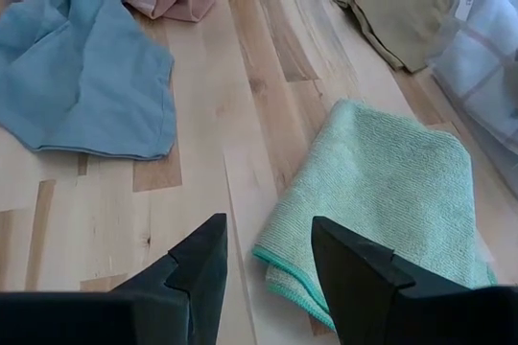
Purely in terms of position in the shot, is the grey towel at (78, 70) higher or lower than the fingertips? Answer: In the shot, the grey towel at (78, 70) appears higher than the fingertips.
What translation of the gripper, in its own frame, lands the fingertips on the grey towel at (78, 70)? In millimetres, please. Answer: Using the gripper's own axes, the move from the fingertips to the grey towel at (78, 70) is 175 millimetres to the left, 44 millimetres up and 232 millimetres forward.
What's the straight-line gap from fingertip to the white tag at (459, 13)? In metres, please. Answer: Distance is 0.381 metres.
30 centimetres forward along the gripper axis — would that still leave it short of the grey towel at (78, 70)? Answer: no
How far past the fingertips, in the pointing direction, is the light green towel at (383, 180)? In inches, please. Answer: About 5.9 inches.
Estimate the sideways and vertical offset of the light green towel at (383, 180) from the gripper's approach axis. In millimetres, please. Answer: The sideways and vertical offset from the gripper's axis to the light green towel at (383, 180) is 110 millimetres to the right and 43 millimetres down.
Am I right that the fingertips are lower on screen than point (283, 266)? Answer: No.
